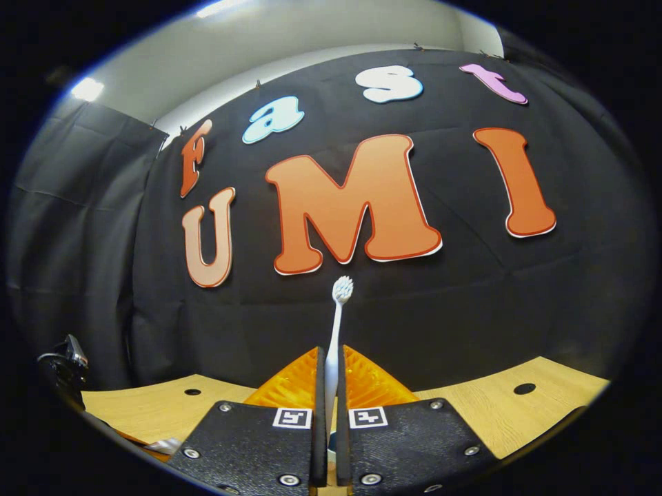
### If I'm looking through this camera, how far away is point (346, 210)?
Approx. 17.3 inches

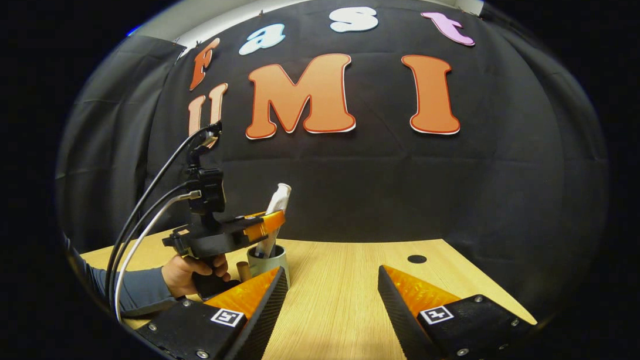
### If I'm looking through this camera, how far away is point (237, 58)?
Approx. 21.9 inches

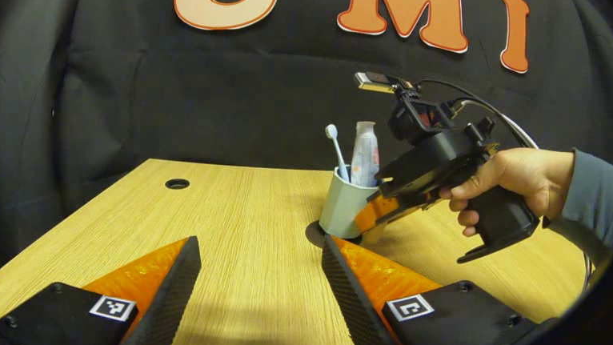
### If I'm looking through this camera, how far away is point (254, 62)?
Approx. 22.6 inches

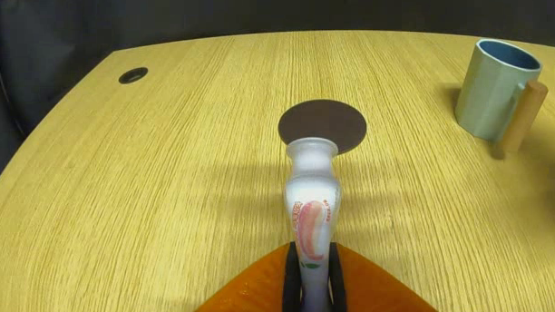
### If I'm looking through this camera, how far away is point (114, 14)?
Approx. 18.9 inches

